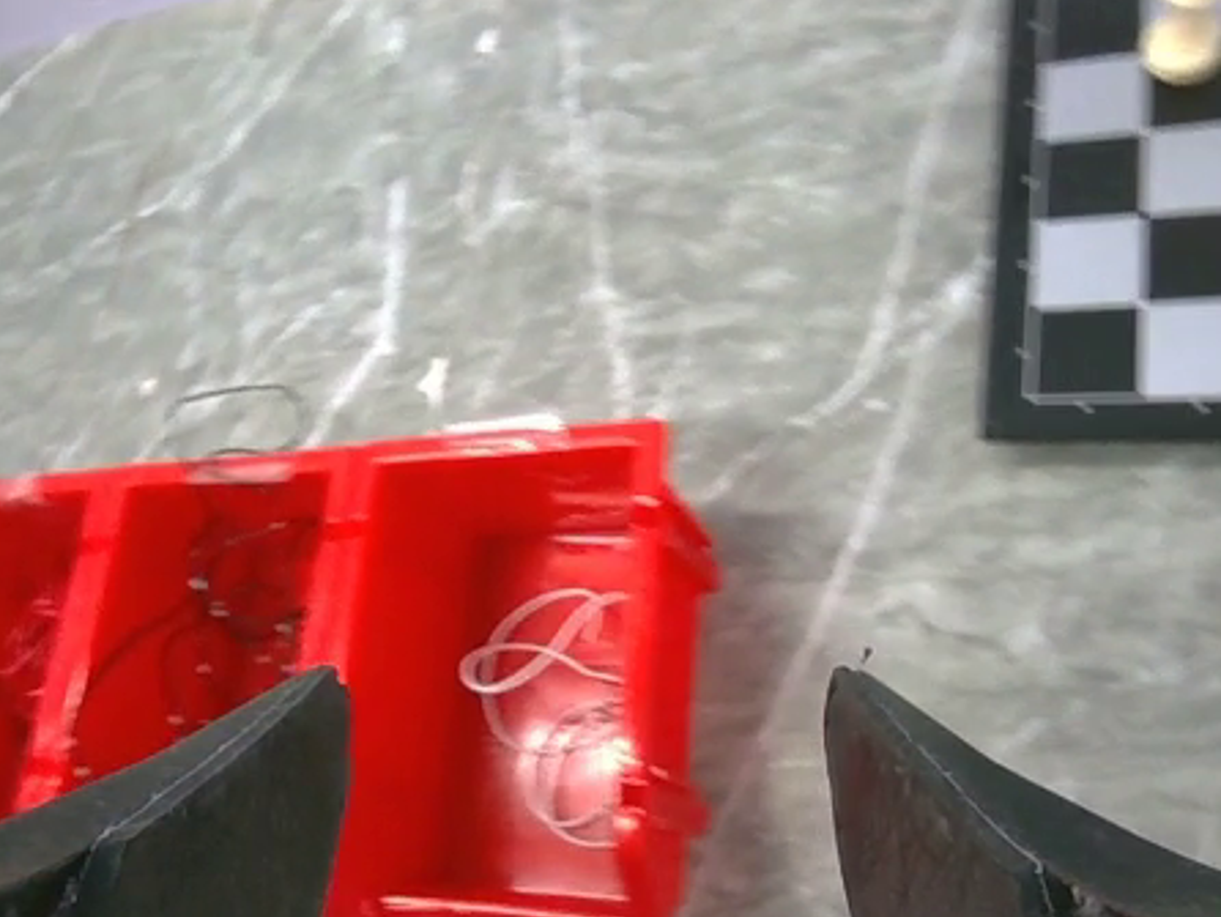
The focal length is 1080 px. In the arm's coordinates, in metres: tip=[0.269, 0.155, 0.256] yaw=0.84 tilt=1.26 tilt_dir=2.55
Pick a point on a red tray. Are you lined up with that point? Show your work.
Red tray: at (75, 620)
Spot straight below the gripper: (892, 850)
Error right in the image ≈ -0.294 m
Error up in the image ≈ 0.088 m
Image right, in the arm's axes = (cos(yaw), sin(yaw)) = (cos(0.84), sin(0.84)) = (0.667, 0.745)
Image up, in the arm's axes = (-sin(yaw), cos(yaw)) = (-0.745, 0.667)
Move = error right × image right + error up × image up = -0.294 × (0.667, 0.745) + 0.088 × (-0.745, 0.667) = (-0.262, -0.160) m
Goal = tip + move = (0.269, 0.155) + (-0.262, -0.160) = (0.007, -0.005) m
Length of the move = √((-0.262)² + (-0.160)²) = 0.307 m
Lined up (within 0.02 m)? 0.307 ≥ 0.02, so no
